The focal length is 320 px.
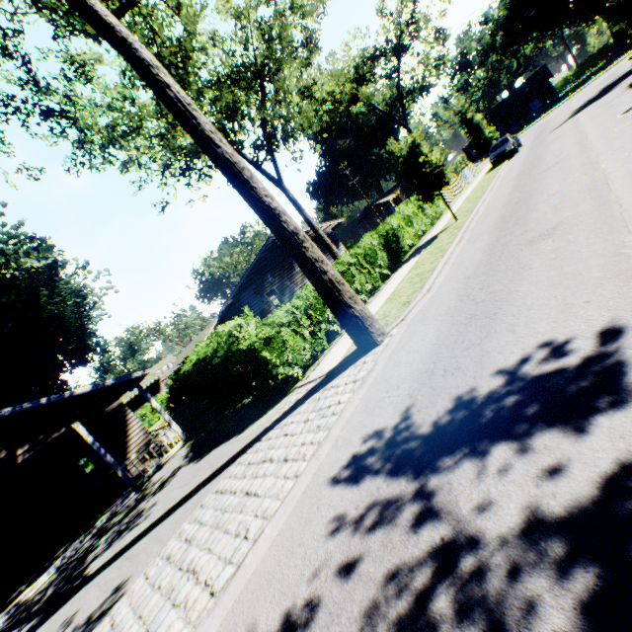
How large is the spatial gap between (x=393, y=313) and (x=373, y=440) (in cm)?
529

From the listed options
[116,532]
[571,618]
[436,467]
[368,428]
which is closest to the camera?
[571,618]

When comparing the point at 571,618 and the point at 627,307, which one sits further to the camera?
the point at 627,307

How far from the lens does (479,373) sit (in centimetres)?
437

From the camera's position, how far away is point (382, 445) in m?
4.43

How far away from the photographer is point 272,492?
17.5ft

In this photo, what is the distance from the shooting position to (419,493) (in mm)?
3336

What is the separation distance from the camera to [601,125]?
12688 mm

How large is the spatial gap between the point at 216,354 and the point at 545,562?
31.9 ft

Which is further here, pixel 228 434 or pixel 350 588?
pixel 228 434

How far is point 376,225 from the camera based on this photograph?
7631 centimetres

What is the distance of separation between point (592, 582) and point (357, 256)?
13.3 metres

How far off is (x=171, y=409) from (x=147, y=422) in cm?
275

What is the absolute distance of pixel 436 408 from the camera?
434 cm

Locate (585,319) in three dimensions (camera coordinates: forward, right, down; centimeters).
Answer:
(390, 332, 4)

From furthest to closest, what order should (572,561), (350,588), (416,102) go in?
1. (416,102)
2. (350,588)
3. (572,561)

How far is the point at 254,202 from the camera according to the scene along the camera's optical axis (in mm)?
7727

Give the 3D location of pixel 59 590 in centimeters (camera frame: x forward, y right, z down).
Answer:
(860, -698, 746)

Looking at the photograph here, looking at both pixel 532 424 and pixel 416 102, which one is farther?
pixel 416 102

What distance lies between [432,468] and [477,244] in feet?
28.4

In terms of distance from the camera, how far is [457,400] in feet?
13.8

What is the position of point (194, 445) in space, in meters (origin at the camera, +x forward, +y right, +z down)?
(12.74, -4.92, 5.24)

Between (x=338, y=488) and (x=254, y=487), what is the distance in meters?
2.30
